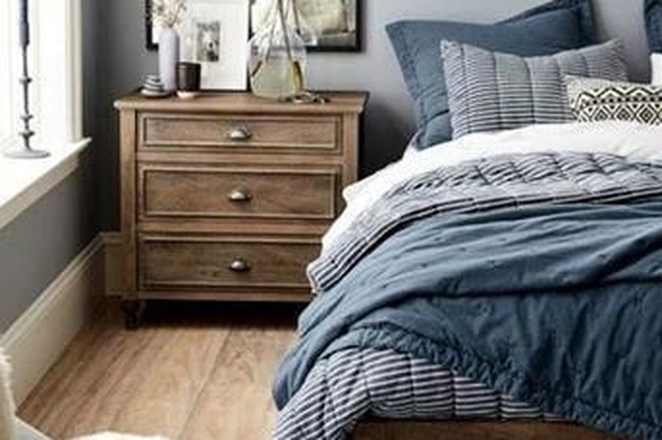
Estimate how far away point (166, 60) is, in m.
4.918
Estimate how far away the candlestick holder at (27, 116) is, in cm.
437.9
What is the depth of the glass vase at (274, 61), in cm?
488.3
